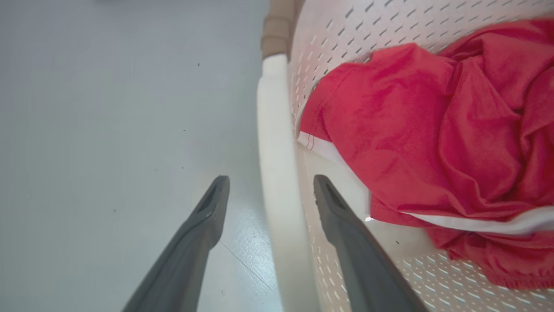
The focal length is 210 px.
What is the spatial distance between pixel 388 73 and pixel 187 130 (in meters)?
0.20

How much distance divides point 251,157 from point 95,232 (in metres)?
0.18

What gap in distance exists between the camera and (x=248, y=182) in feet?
0.71

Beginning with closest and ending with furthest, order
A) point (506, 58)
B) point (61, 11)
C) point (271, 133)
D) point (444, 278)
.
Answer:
point (271, 133), point (506, 58), point (444, 278), point (61, 11)

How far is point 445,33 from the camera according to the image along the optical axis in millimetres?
168

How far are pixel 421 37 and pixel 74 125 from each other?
336 mm

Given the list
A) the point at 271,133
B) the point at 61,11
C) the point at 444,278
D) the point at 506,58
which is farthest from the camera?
the point at 61,11

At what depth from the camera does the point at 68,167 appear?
212 millimetres

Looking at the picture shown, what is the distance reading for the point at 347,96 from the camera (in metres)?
0.20

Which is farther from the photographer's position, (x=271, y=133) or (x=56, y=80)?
(x=56, y=80)

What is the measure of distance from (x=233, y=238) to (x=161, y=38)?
215 mm

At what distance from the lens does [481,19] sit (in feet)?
0.50

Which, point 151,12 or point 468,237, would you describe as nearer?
point 468,237

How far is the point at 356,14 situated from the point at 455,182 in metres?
0.15

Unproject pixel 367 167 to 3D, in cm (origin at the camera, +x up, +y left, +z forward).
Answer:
(-0.2, -8.2, 19.8)

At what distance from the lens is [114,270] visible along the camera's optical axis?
217mm

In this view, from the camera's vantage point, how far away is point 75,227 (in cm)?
21.4

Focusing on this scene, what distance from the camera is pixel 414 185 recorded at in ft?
0.60

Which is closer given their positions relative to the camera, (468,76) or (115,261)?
(468,76)

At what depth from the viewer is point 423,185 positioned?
0.587 ft

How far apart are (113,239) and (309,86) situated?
249 mm

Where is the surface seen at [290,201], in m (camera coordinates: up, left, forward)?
(-0.011, -0.004, 0.066)

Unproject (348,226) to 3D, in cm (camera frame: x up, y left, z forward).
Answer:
(-2.2, -2.5, 7.6)
